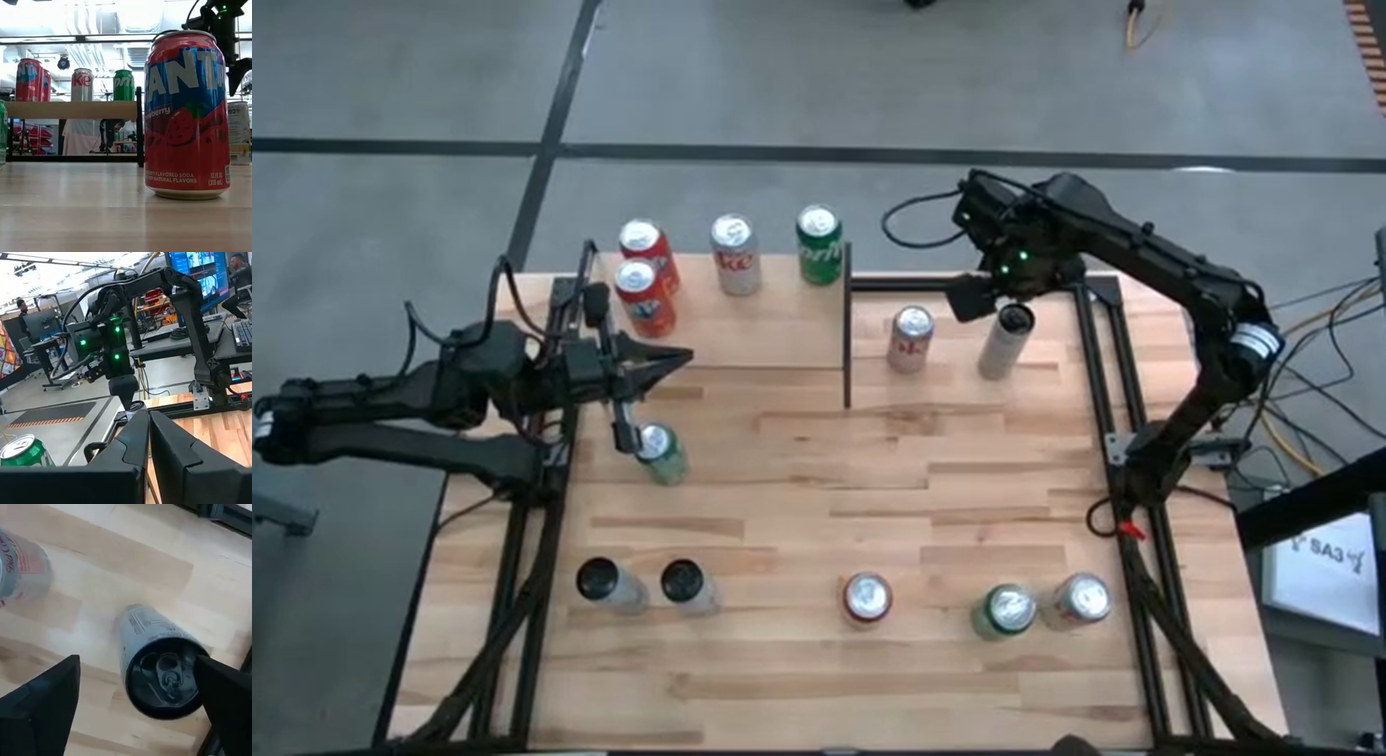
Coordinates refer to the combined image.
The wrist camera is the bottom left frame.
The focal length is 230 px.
Relative to the camera, the point at <139, 600> sits at a depth of 28 centimetres.
The camera sees the slim silver black-topped can at pixel <161, 675> at a depth of 14 centimetres.
From the camera's viewpoint, the closer of the point at <73, 532> and the point at <146, 676> is the point at <146, 676>.
The estimated depth of the point at <192, 726> from the camera is 33 centimetres.
Of the point at <104, 619> and the point at <27, 684>, nearest the camera position is the point at <27, 684>.
From the viewpoint of this photo, the point at <55, 550> is 26 centimetres away.
